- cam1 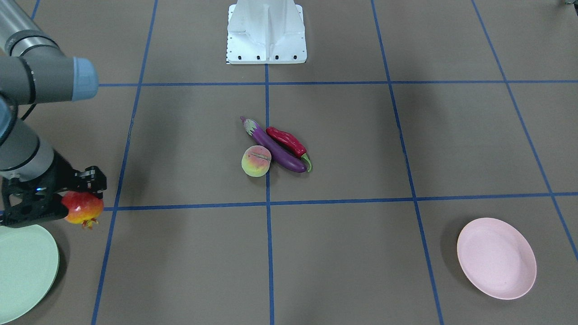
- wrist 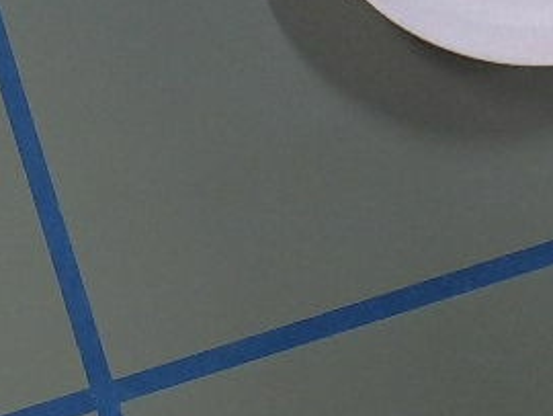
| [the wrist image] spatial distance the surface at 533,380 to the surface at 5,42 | 27.4 cm |
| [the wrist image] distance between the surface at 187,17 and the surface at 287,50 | 4.7 cm |
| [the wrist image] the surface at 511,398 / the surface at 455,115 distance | 12.4 cm |
